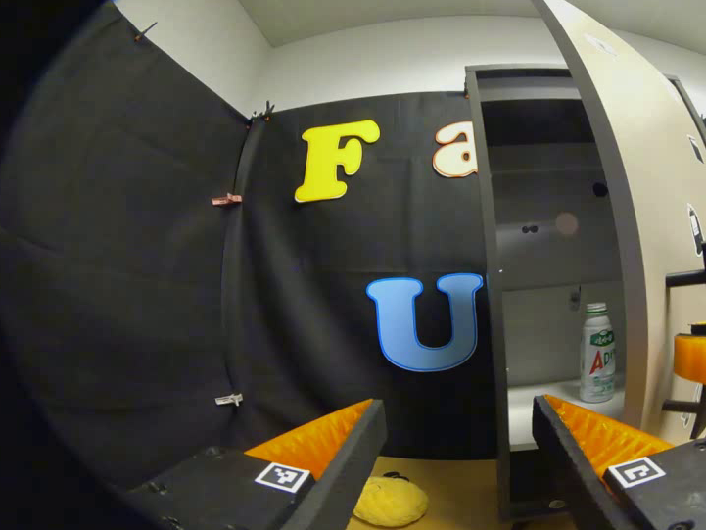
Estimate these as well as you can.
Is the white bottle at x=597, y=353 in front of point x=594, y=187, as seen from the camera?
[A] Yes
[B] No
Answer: [A]
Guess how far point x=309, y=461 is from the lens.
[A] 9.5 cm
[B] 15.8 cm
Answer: [A]
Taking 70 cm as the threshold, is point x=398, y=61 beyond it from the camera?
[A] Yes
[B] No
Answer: [A]
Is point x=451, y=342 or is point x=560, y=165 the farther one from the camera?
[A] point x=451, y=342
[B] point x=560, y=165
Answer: [A]
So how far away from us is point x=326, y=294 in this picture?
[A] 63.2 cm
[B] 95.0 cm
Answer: [B]
